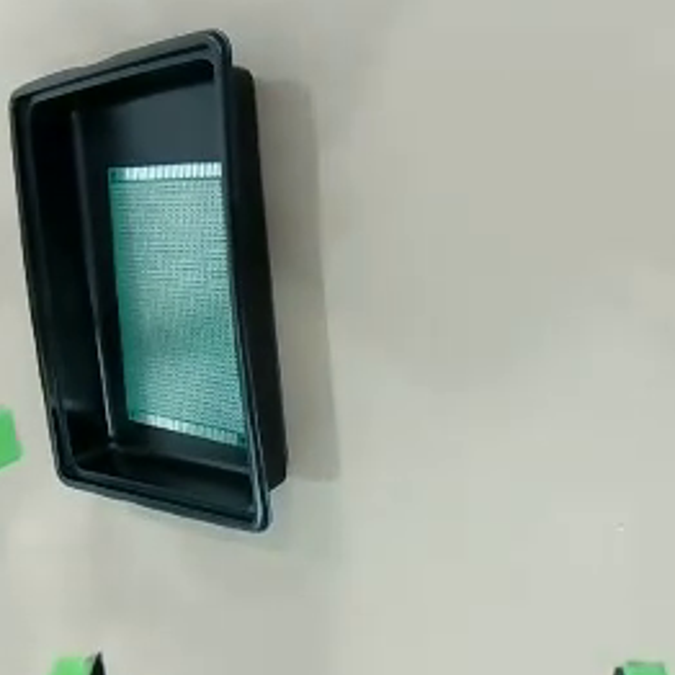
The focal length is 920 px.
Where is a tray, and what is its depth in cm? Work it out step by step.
Location: (50, 274)
Edges: (127, 52), (169, 514)
Size in pixels = sqrt((169 - 127)^2 + (514 - 52)^2) = 464 px
True size ≈ 19.2 cm
Depth = focal length * true size / size in pixels = 920 * 19.2 / 464 = 38.1 cm
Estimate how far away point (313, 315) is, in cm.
35.0
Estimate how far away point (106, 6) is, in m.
0.378
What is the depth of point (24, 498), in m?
0.523
